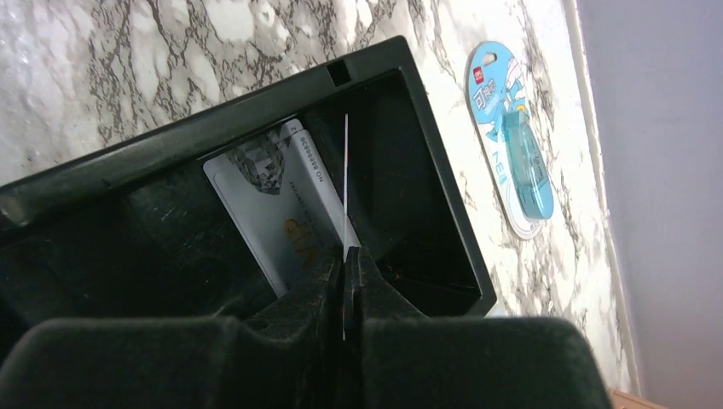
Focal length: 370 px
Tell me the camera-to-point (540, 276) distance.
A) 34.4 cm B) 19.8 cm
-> A)
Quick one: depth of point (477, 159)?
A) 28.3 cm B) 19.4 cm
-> A)
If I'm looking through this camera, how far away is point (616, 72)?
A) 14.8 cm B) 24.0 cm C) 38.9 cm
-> C)
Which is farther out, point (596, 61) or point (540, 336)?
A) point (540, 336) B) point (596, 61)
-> B)
